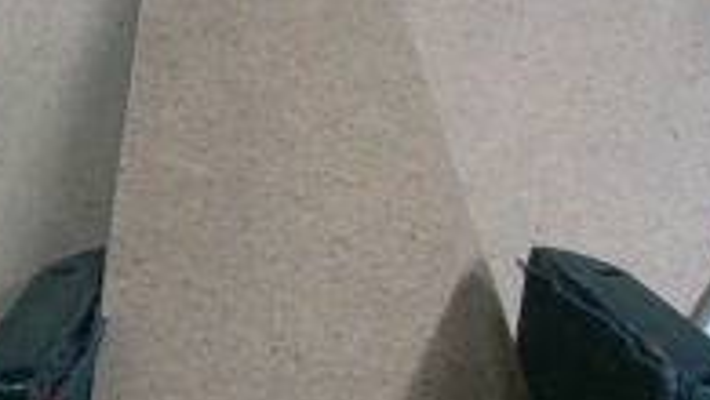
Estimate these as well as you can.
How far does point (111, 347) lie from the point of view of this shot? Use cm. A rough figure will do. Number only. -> 8
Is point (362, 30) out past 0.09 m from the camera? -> yes
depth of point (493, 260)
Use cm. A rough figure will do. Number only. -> 13
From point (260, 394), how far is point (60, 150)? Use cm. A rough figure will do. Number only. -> 6
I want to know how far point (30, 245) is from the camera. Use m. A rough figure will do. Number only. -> 0.12
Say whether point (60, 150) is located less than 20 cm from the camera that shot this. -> yes
